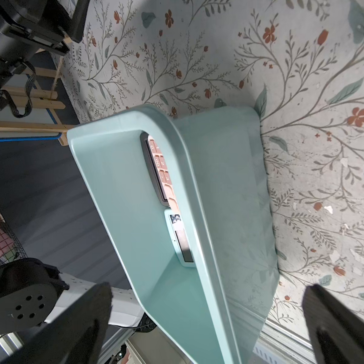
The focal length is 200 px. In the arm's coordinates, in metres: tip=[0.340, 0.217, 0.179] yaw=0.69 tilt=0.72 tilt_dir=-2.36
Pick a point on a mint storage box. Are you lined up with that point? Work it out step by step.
Mint storage box: pixel (226, 189)
Going straight down, the gripper lands at: (321, 164)
Gap right in the picture: about -0.046 m
Gap up in the picture: about 0.001 m
Picture right, in the arm's axes = (cos(yaw), sin(yaw)) = (cos(0.69), sin(0.69)) = (0.771, 0.637)
Picture up, in the arm's axes = (-sin(yaw), cos(yaw)) = (-0.637, 0.771)
Move = gap right * picture right + gap up * picture up = -0.046 * (0.771, 0.637) + 0.001 * (-0.637, 0.771) = (-0.036, -0.029) m
Goal = tip + move = (0.340, 0.217) + (-0.036, -0.029) = (0.304, 0.188) m
Distance to move = sqrt((-0.036)^2 + (-0.029)^2) = 0.046 m
Lined up (within 0.02 m)? 0.046 >= 0.02, so no
